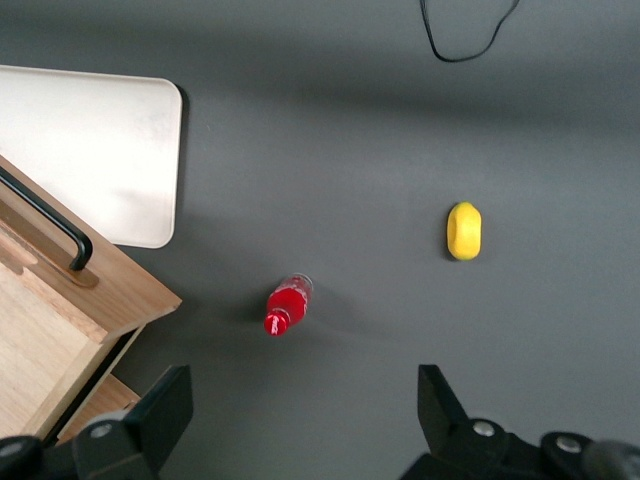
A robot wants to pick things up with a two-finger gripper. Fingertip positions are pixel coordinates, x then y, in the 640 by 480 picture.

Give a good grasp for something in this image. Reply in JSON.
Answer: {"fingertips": [[255, 314], [306, 319]]}

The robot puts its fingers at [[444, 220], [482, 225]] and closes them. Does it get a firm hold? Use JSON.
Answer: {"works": true}

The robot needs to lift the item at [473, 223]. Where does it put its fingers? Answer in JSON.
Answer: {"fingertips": [[438, 226], [486, 236]]}

